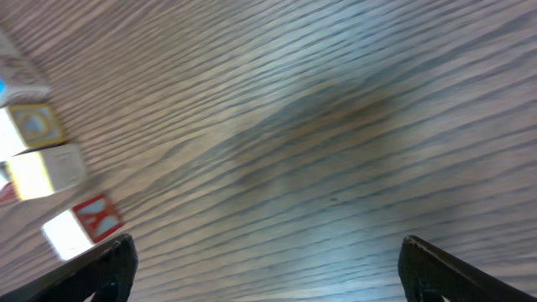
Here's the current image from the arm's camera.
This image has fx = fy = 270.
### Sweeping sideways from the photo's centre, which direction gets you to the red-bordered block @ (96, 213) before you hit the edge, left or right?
left

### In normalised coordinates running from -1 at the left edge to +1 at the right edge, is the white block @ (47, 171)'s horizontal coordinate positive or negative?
negative

